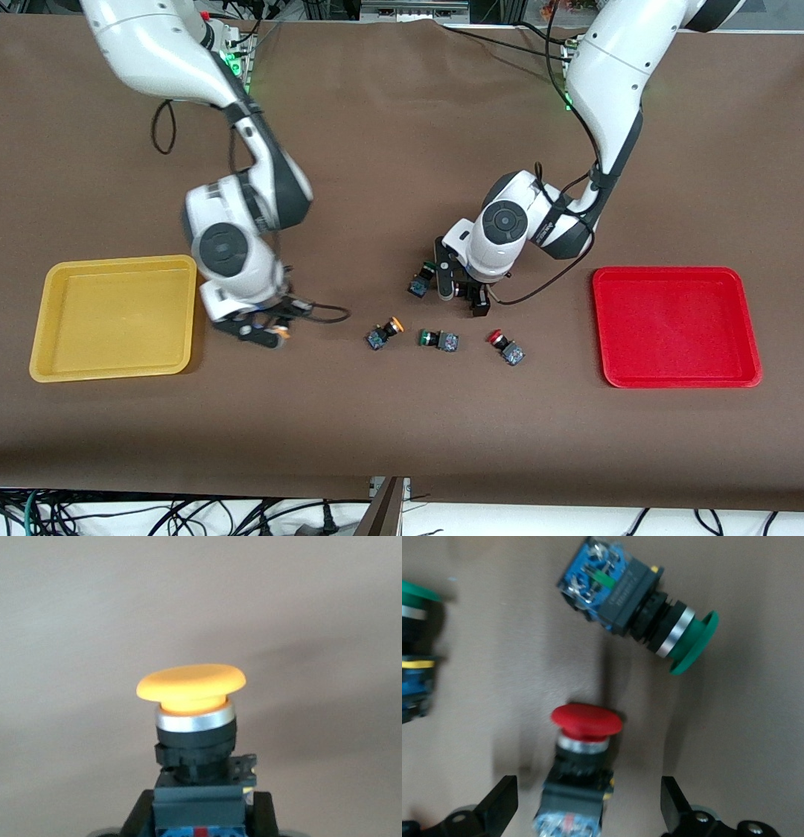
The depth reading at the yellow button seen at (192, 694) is 12.6cm.
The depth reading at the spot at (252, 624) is 25.1cm.
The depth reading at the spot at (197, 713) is 13.1cm.
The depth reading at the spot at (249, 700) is 26.0cm.
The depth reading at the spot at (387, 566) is 23.8cm.
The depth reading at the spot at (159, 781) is 14.0cm.
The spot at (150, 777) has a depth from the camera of 27.4cm.
